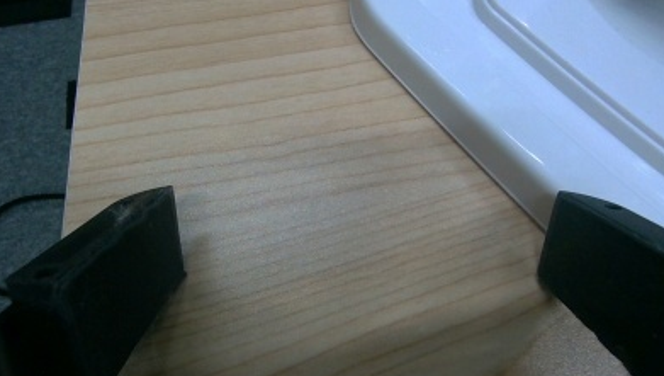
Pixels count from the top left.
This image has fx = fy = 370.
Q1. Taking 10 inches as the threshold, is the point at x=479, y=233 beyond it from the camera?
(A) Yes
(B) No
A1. (B)

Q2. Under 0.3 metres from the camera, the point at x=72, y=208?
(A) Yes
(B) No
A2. (A)

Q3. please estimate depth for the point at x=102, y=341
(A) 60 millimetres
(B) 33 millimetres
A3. (A)

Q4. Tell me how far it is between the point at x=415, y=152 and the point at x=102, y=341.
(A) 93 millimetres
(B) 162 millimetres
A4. (A)

